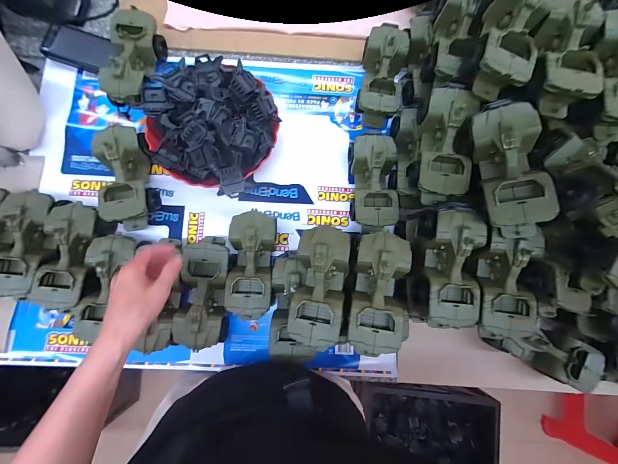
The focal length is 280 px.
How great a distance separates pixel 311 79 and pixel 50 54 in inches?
20.70

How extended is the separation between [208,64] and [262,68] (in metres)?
0.120

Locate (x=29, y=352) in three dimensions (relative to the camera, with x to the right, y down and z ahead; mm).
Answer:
(-514, 222, 507)

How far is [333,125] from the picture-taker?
1.909ft

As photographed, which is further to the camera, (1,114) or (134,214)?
(1,114)

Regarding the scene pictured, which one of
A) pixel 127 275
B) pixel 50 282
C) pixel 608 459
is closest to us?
pixel 127 275

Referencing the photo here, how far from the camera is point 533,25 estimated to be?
421 mm

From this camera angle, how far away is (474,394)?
884 mm

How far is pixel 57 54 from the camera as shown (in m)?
0.555

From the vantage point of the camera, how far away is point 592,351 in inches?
18.40

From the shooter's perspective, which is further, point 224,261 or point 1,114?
point 1,114

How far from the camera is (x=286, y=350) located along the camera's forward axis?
0.457 m

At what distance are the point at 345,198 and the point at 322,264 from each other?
0.668ft

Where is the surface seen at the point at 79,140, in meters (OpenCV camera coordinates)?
(-0.460, -0.182, 0.553)

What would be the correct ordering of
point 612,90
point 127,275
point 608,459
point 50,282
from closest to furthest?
point 127,275 < point 612,90 < point 50,282 < point 608,459

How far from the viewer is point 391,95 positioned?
536 millimetres

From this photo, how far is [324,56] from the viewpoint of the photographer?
605 mm

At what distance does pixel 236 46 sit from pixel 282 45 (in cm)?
10.0

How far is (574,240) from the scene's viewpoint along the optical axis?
1.326 feet

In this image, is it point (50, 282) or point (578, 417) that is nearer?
point (50, 282)

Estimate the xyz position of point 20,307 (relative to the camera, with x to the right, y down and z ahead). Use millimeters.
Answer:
(-532, 139, 508)

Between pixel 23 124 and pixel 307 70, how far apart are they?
593mm

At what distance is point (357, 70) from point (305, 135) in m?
0.182
